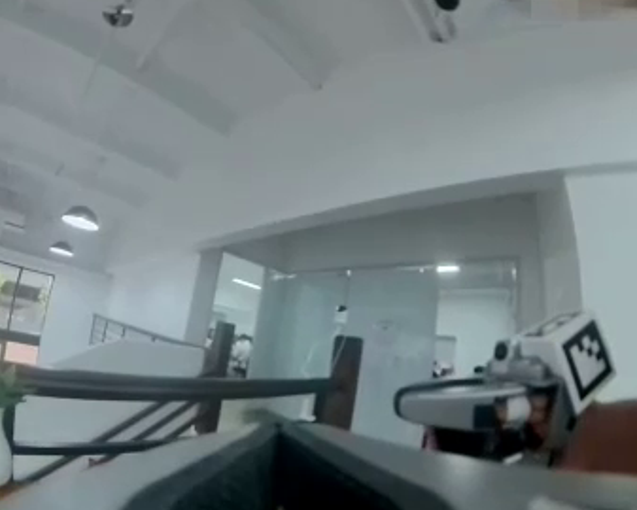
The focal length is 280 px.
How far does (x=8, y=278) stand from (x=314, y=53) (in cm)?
792.8

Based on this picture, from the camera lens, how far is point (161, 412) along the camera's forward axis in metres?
2.20

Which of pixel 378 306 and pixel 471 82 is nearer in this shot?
pixel 471 82

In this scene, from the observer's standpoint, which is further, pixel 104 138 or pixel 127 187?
pixel 127 187

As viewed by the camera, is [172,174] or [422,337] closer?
[422,337]

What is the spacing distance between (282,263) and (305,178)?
2917 mm

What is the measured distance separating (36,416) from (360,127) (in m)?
3.47

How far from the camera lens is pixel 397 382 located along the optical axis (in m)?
3.69

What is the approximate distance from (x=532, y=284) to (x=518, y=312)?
0.37m

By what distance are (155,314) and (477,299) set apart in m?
5.06

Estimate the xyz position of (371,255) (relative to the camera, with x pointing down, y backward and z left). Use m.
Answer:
(0.010, -4.438, -0.815)

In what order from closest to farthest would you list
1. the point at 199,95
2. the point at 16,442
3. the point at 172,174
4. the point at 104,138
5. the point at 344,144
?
the point at 16,442, the point at 344,144, the point at 199,95, the point at 104,138, the point at 172,174

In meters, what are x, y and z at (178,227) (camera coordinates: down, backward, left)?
(-0.448, -3.943, 2.071)

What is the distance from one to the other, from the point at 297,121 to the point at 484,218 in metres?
2.66

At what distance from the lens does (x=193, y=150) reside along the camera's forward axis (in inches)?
165.00

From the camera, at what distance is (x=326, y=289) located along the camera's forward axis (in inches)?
192.07

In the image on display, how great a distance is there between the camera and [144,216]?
5060 mm

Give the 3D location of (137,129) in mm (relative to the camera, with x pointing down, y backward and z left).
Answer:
(-2004, -3657, 2666)

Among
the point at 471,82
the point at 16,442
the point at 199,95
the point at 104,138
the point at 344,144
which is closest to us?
the point at 16,442

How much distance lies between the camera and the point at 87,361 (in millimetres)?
1717

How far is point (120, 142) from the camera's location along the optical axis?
3834 millimetres

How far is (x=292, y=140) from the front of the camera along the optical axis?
9.404 ft

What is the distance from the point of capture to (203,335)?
3.75 meters
